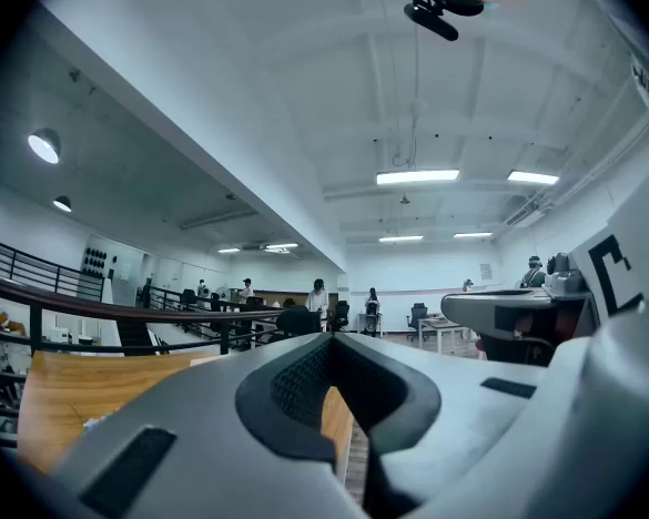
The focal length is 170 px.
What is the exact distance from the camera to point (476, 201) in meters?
2.996

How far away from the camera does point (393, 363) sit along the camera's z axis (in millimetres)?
66

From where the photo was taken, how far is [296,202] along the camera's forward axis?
2362mm

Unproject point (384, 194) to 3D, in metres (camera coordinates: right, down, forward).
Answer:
(1.197, -1.298, 3.096)

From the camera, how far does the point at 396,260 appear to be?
4.739 m

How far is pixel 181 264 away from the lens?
4497mm

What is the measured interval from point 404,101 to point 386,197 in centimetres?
200.6

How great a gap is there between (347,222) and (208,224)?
162.94 inches

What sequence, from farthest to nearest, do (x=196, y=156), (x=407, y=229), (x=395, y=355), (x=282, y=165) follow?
(x=407, y=229) > (x=282, y=165) > (x=196, y=156) > (x=395, y=355)

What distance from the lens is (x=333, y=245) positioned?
3.961 metres

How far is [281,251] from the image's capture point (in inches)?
204.79

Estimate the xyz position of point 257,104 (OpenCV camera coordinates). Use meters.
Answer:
(-0.776, -1.743, 1.404)

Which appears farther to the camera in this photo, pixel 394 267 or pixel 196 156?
pixel 394 267

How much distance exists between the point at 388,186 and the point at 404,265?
8.489ft

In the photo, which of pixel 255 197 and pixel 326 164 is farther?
pixel 326 164

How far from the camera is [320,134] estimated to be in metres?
2.139

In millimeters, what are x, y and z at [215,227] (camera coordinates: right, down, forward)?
(-3435, -964, 4744)

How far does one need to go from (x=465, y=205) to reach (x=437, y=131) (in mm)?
2368

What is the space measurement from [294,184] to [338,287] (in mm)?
3345

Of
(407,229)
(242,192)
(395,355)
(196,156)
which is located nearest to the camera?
(395,355)

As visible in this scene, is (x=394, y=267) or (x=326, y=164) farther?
(x=394, y=267)

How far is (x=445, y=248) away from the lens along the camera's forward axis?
4.420 metres

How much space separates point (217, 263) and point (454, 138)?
7155mm
